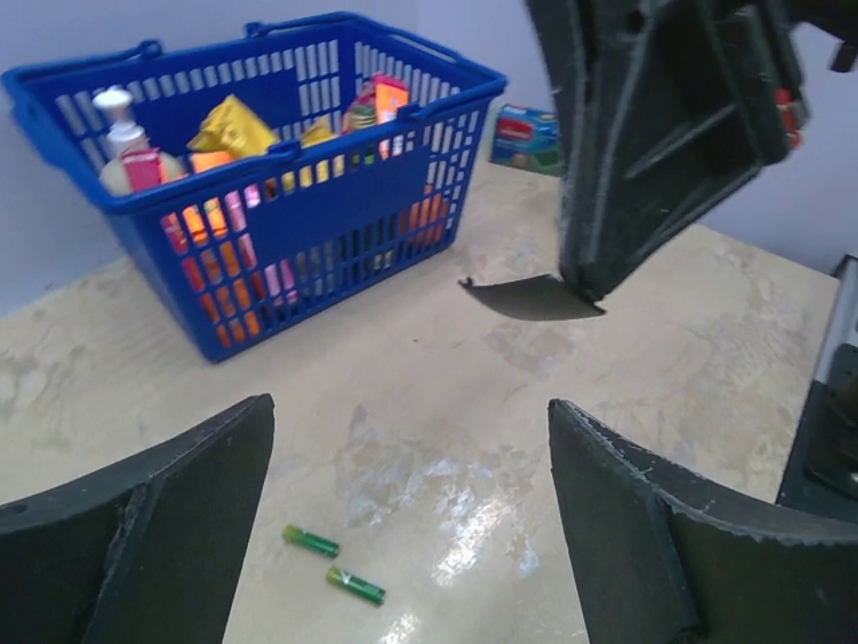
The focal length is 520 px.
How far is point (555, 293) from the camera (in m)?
0.166
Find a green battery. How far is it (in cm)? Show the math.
Location: (358, 586)
Opposite edges: (327, 572), (384, 599)
Apparent size = sqrt((384 - 327)^2 + (599 - 572)^2) = 63 px
Actual size ≈ 4.5 cm
Distance from the camera = focal length * actual size / apparent size = 520 * 4.5 / 63 = 37.1 cm
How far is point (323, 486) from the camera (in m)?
0.425
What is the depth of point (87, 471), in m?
0.423
